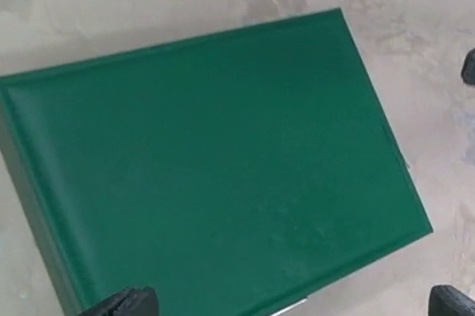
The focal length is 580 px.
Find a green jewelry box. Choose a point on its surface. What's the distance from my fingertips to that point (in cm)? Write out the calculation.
Where the fingertips would meet: pixel (290, 298), depth ≈ 14.8 cm
Green jewelry box: pixel (206, 168), depth ≈ 33.1 cm
Forward = object depth - fingertip depth = 33.1 - 14.8 = 18.3 cm
Right of the fingertips ≈ -5.8 cm
Down from the fingertips ≈ -4.4 cm
Straight-line distance = sqrt(forward^2 + right^2 + down^2) = sqrt(18.3^2 + (-5.8)^2 + (-4.4)^2) = 19.7 cm
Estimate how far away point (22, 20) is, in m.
0.38
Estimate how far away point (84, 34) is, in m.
0.40
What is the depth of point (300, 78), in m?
0.37
